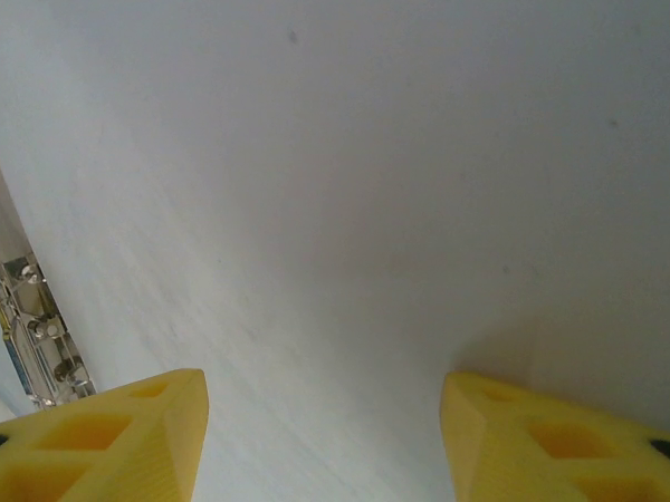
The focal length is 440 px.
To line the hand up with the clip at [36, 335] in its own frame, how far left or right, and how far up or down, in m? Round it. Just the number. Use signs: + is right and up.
[-0.12, -0.05]

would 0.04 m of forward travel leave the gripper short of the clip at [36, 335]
Yes

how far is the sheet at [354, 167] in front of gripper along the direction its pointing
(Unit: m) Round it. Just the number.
0.02

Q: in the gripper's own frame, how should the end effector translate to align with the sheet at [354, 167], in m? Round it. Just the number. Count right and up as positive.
[0.01, 0.04]

